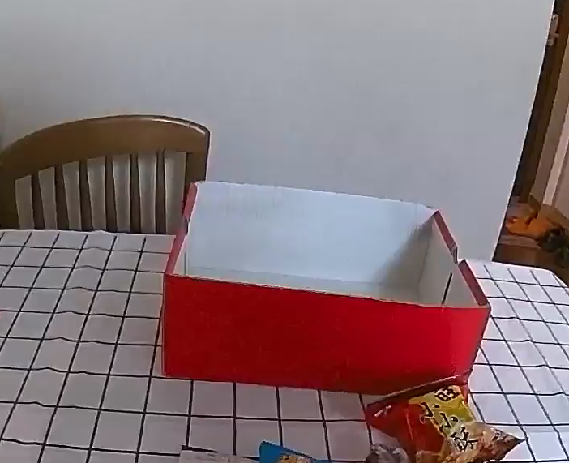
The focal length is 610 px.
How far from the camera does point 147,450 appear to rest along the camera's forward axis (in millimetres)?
445

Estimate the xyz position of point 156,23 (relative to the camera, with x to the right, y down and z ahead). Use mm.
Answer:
(-269, -463, 1257)

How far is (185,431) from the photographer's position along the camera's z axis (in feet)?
1.54

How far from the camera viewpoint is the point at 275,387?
0.54 meters

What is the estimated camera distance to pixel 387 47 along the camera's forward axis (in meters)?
1.35

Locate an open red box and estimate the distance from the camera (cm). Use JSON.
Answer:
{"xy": [322, 326], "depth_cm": 50.2}

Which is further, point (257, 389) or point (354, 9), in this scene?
point (354, 9)

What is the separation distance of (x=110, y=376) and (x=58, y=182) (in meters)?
0.71

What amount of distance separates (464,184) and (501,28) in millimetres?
419

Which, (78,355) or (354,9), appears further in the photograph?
(354,9)

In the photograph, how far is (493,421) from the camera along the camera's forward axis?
0.53 m

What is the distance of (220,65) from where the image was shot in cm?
132.3

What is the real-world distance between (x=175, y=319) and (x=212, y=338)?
3.6 cm

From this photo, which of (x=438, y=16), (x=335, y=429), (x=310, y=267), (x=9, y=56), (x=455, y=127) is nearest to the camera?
(x=335, y=429)

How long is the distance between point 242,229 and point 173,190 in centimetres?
63.7

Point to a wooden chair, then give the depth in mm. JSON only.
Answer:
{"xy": [103, 172], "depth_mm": 1205}

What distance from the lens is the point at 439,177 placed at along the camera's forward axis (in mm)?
1518

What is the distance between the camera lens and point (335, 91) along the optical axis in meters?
1.38

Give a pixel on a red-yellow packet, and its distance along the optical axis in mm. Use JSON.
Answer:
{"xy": [443, 427], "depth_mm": 431}

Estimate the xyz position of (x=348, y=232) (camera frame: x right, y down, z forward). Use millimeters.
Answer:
(73, 0, 697)
